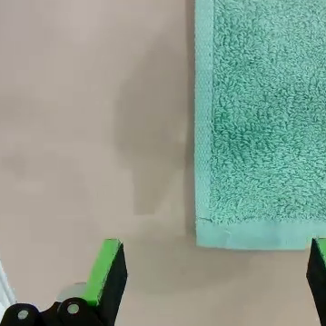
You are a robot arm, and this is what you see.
how far is it pixel [157, 302] to pixel [172, 2]
Answer in mm.
162
How far from the camera would you say pixel [319, 136] is, in mm?
139
How far back from the lens is pixel [157, 302], in mm?
187
the depth at pixel [214, 35], in mm?
132
Checking: how far is pixel [279, 257] from my camera right now, in mm?
165
What depth does the camera see pixel [216, 197] at, in mm?
156
Need to know the nearer one: pixel [295, 283] or pixel [172, 2].
pixel [172, 2]
